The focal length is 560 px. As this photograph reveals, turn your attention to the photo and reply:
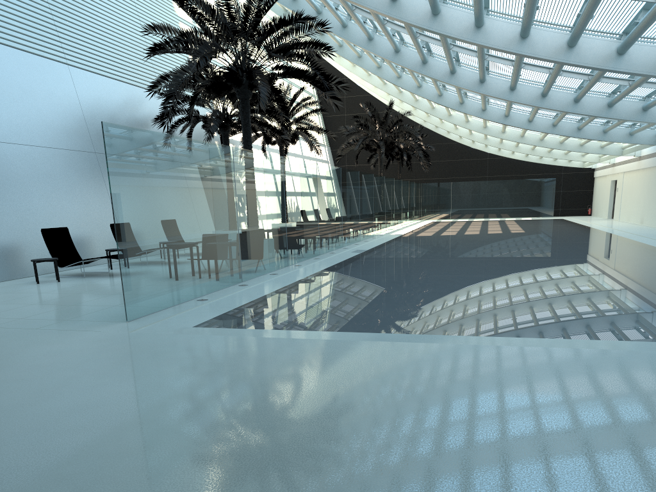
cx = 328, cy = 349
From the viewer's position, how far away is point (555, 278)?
36.1ft

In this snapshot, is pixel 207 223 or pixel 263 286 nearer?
pixel 207 223

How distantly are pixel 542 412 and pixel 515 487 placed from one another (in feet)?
4.02

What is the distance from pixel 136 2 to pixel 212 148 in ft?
48.6

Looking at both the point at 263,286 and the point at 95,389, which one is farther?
the point at 263,286

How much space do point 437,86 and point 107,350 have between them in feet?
63.1

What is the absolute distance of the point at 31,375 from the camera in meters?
5.49

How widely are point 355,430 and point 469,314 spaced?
445 centimetres

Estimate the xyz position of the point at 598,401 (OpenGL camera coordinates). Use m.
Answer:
(2.08, -0.40, -4.29)

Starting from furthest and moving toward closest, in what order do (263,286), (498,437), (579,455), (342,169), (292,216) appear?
(342,169)
(292,216)
(263,286)
(498,437)
(579,455)

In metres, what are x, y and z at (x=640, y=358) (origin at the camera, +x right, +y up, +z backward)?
(3.01, -0.08, -5.38)

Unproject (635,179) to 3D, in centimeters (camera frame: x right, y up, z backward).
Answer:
(1547, 859, -2808)

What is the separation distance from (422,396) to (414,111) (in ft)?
113

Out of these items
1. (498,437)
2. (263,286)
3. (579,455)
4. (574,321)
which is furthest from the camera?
(263,286)

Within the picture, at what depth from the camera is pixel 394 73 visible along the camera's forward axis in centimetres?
2352

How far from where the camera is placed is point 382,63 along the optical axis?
77.2 ft

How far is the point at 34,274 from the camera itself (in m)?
12.7

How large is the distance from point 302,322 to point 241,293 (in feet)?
9.68

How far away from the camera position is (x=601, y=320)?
23.7ft

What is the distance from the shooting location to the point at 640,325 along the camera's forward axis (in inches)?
272

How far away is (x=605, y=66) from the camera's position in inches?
443

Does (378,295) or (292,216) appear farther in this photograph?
(292,216)

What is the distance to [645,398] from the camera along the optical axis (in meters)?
4.33
